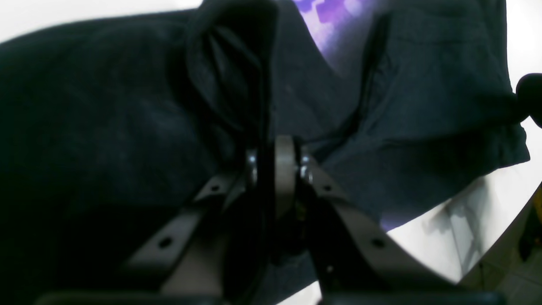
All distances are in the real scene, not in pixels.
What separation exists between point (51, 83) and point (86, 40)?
27 mm

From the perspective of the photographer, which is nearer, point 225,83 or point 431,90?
point 225,83

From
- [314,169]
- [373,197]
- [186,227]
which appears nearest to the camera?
[186,227]

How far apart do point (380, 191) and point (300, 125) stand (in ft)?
0.315

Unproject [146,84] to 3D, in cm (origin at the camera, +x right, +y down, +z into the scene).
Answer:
(-6.6, -3.6, 12.9)

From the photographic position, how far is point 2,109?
0.354 feet

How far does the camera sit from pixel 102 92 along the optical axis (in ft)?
0.401

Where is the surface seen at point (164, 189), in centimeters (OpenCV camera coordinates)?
(-5.8, 2.0, 13.1)

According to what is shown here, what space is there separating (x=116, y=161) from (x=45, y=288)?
6.9cm

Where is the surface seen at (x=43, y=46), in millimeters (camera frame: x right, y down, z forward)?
(-108, -51, 114)

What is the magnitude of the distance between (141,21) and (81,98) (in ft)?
0.166

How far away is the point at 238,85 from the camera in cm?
12.5

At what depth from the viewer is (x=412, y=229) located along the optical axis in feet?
0.703

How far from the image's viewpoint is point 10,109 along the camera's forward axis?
0.358ft

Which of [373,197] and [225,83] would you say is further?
[373,197]

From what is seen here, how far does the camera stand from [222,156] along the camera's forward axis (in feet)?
0.414

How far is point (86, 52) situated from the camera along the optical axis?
0.119m

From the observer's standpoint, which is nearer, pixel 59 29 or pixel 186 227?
pixel 186 227

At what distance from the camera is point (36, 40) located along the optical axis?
11.3cm

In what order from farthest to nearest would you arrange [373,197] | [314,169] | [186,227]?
[373,197] → [314,169] → [186,227]

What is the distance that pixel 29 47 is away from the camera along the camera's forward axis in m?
0.112

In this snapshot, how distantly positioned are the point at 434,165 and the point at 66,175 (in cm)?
26.4

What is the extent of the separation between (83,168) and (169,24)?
8.7cm
